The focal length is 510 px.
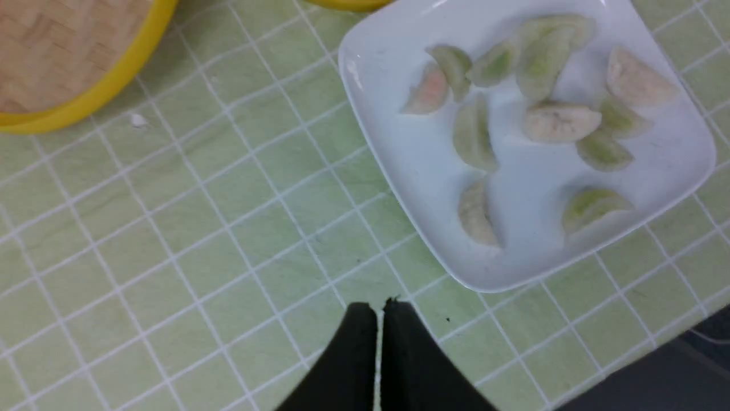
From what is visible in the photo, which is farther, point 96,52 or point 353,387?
point 96,52

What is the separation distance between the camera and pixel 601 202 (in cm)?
38.7

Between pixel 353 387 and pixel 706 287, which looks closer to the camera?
pixel 353 387

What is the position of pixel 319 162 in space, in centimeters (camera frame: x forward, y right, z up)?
(40.9, -3.8, 3.9)

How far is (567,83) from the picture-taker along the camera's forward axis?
0.406 metres

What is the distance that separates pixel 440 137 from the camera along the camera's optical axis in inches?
15.99

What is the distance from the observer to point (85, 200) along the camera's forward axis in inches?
15.95

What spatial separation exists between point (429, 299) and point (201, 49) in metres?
0.270

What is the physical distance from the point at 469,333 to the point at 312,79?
23.5 centimetres

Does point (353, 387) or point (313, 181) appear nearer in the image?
point (353, 387)

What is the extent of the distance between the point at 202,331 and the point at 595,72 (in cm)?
36.5

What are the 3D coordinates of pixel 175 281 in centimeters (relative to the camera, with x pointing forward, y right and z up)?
(39.8, -14.8, -5.4)

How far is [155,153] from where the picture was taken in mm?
409

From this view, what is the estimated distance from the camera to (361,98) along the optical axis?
39.9 centimetres

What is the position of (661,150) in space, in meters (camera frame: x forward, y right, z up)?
(0.406, 0.231, 0.048)

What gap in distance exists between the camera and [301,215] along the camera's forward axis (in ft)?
1.327

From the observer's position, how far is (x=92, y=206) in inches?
15.93

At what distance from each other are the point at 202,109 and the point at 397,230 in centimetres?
18.4

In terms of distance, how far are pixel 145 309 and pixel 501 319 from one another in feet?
0.890

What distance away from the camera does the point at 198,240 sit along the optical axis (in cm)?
40.2

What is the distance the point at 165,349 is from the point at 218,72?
0.220 meters
